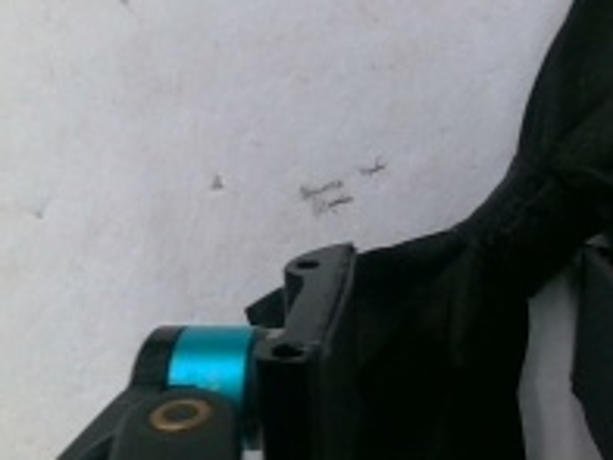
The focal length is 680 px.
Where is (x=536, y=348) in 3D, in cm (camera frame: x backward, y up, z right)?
(-9.2, -1.7, 3.3)

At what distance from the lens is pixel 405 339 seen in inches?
3.65

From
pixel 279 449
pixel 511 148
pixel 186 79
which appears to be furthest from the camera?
pixel 186 79

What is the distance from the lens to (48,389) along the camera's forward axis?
0.14 meters

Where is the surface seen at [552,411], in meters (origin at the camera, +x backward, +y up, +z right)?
(-0.099, -0.028, 0.038)

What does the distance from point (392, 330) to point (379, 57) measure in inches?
2.07

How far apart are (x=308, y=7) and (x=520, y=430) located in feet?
0.27

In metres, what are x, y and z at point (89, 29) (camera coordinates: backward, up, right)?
(-0.143, 0.039, -0.042)

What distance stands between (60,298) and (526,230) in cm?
9.2

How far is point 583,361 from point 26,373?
0.11m

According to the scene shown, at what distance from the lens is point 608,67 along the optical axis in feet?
0.29

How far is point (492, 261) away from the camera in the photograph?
0.09 m

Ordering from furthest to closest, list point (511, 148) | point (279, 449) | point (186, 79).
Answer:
point (186, 79) > point (511, 148) > point (279, 449)

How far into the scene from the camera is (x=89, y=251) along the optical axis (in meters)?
0.14

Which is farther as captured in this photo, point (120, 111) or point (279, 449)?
point (120, 111)

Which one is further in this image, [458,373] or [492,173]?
[492,173]

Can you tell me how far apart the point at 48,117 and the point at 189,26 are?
0.112ft

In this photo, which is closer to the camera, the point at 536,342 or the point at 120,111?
the point at 536,342

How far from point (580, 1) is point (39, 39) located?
0.11m

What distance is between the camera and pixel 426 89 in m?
0.12

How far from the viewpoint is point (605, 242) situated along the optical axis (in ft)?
0.29

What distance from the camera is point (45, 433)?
0.14 metres

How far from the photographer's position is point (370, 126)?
0.396 ft
